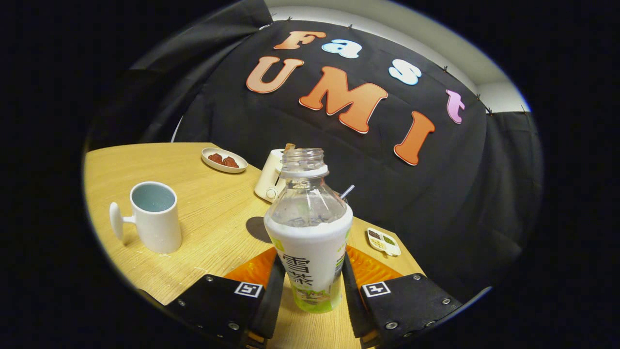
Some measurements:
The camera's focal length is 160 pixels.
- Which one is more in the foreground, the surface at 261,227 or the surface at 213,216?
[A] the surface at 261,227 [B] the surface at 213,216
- [B] the surface at 213,216
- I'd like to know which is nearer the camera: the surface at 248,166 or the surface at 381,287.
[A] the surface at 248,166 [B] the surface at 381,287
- [B] the surface at 381,287
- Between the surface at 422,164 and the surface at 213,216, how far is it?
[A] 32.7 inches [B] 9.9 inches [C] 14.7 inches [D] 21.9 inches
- [A] 32.7 inches
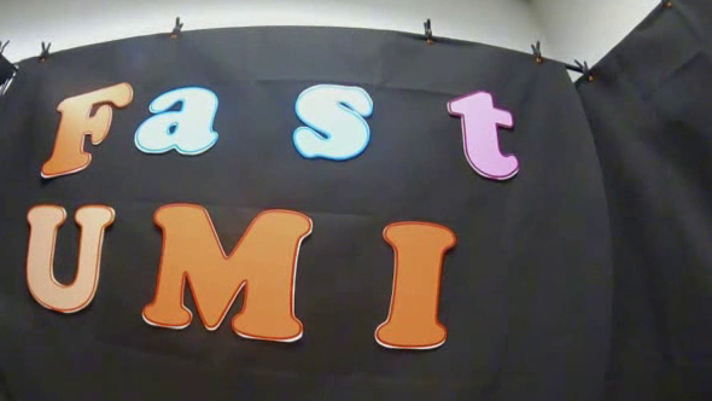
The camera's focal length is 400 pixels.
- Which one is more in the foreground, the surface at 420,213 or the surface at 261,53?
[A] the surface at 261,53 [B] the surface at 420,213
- [B] the surface at 420,213
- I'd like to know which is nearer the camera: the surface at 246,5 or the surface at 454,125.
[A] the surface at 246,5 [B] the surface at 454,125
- [B] the surface at 454,125
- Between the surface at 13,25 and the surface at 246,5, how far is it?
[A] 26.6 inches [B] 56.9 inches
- [B] 56.9 inches
